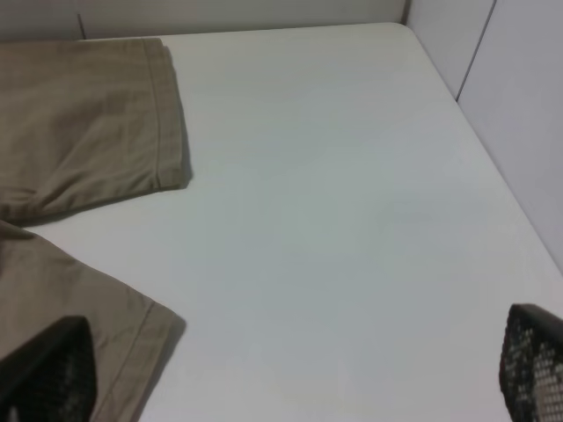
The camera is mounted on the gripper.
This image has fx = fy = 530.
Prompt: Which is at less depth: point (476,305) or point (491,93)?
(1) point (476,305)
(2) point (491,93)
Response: 1

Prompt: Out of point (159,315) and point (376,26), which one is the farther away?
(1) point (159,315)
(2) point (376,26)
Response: 2

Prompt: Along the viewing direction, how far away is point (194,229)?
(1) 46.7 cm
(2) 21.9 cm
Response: 1

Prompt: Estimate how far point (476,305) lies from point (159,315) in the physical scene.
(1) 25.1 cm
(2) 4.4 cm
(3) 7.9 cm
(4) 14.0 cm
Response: 1

